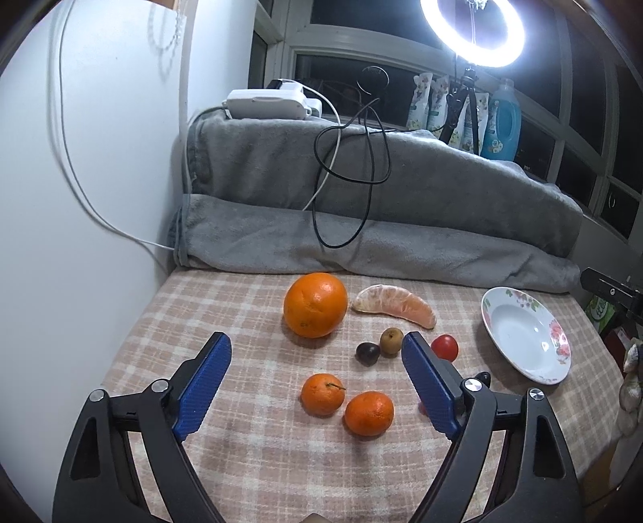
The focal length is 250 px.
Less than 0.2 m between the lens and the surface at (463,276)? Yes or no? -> no
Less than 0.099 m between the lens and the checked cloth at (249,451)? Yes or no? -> no
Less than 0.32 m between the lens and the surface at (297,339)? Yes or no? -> yes
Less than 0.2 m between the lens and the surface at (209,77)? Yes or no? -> no
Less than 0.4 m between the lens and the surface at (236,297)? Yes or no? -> yes
